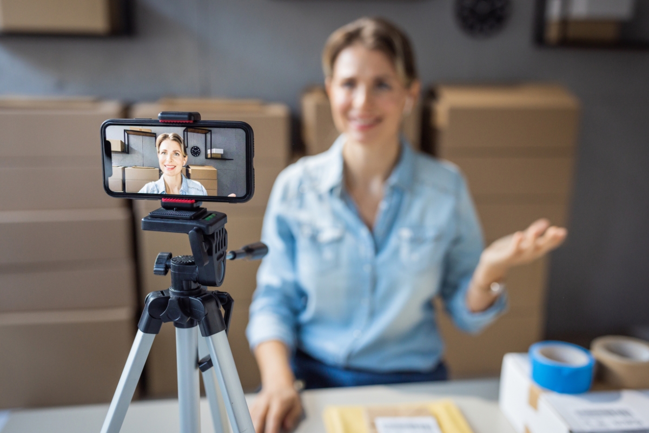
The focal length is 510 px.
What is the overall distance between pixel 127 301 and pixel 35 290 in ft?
0.66

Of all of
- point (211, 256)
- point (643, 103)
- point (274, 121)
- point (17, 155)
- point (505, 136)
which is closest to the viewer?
point (211, 256)

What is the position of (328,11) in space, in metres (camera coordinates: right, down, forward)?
(0.01, -0.73, 1.82)

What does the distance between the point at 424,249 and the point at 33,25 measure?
4.43 ft

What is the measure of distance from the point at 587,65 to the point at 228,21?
4.49 feet

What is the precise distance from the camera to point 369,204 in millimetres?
1064

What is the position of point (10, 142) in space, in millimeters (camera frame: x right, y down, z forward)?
(-312, -74, 504)

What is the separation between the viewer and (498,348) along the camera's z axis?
1748 mm

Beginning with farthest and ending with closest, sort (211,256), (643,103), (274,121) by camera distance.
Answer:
(643,103), (274,121), (211,256)

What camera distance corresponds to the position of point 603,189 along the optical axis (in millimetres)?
2062

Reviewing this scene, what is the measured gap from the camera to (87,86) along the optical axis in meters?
1.76

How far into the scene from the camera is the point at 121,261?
0.71 metres

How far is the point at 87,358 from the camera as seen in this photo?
58cm

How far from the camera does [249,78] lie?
1.84 meters

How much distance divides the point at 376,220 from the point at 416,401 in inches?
15.7

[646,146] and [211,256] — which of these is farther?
[646,146]

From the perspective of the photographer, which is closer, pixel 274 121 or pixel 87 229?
pixel 87 229

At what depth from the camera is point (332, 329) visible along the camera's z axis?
1.01m

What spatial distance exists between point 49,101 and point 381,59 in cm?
60

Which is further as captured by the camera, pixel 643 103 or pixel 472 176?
pixel 643 103

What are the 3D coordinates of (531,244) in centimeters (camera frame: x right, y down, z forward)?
(30, 4, 74)

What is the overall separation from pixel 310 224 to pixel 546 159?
101cm

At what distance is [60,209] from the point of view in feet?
2.09
